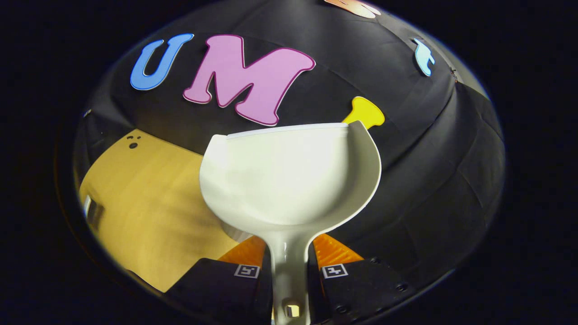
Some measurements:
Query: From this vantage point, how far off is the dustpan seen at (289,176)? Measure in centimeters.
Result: Around 16.2 centimeters.
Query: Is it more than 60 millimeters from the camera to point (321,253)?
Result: yes
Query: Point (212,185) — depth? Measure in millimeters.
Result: About 144 millimeters from the camera.
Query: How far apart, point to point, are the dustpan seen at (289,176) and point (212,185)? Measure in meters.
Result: Estimated: 0.088 meters.
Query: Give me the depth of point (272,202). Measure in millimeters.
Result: Depth: 154 millimeters.
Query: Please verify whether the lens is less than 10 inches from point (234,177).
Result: yes
